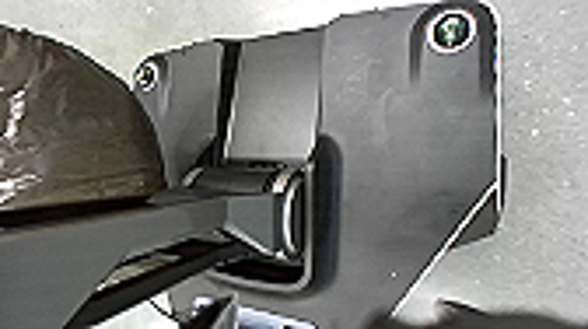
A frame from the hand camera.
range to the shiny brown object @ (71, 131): 317 mm
